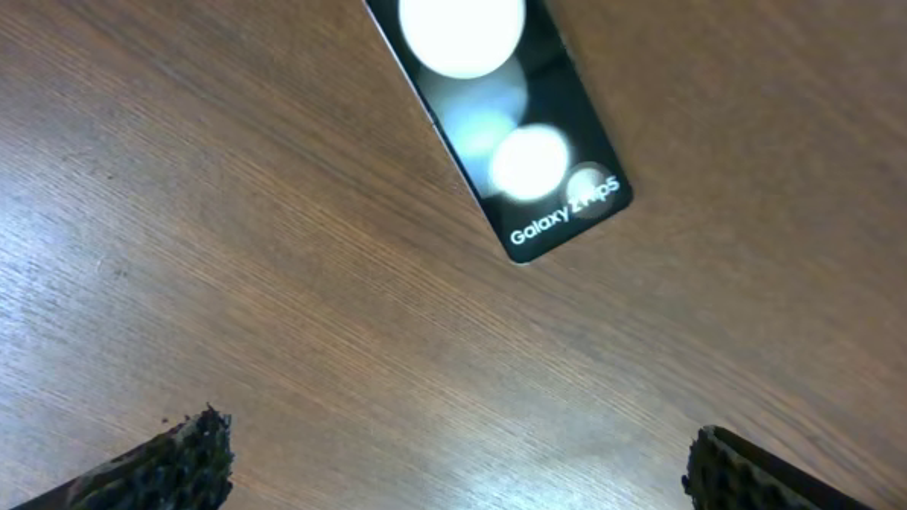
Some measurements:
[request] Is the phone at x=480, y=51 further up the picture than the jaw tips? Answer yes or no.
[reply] yes
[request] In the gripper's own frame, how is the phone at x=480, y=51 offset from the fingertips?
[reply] right 0.5 cm, then up 6.5 cm, then forward 17.6 cm
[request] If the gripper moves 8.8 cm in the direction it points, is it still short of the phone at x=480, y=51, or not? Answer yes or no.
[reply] yes
